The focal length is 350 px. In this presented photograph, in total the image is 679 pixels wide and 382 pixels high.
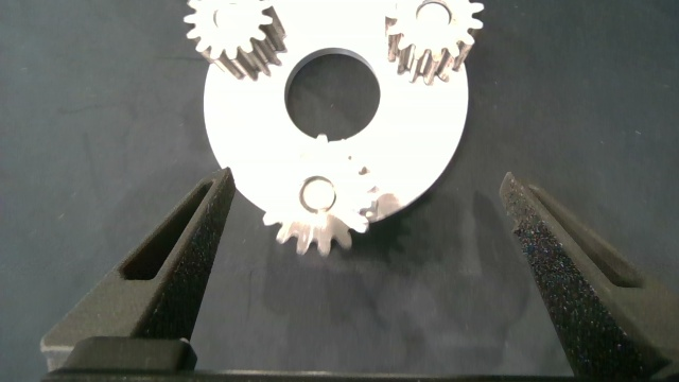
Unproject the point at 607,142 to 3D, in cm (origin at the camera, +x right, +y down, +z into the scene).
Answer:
(13.6, -2.4, 17.3)

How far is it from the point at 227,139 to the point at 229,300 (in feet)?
0.284

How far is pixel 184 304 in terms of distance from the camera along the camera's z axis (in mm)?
84

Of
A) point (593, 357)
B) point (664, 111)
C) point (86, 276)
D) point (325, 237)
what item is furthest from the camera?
point (86, 276)

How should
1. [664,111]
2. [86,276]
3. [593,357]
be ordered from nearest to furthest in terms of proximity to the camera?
[593,357]
[664,111]
[86,276]

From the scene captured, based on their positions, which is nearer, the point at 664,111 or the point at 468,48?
the point at 468,48

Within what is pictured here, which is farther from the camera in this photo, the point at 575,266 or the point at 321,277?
the point at 321,277

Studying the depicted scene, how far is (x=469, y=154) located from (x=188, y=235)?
0.143 meters

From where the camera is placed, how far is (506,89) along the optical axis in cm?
17.9

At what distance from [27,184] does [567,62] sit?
12.26 inches

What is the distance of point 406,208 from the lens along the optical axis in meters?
0.180

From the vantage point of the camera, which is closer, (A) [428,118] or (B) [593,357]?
(B) [593,357]

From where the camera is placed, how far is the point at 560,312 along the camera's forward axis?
0.090m

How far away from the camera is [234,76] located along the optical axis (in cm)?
17.5

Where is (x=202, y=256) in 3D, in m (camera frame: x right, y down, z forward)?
(-0.038, 0.018, 0.096)

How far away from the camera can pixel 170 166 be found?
0.636 feet

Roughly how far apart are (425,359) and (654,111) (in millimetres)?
170

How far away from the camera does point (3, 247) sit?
0.658 ft

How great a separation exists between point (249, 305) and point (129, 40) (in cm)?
17.0

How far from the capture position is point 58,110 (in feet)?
0.670

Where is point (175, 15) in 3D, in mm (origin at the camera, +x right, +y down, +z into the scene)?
(-96, -103, 201)

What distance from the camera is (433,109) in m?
0.172

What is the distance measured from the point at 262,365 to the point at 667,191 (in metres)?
0.224
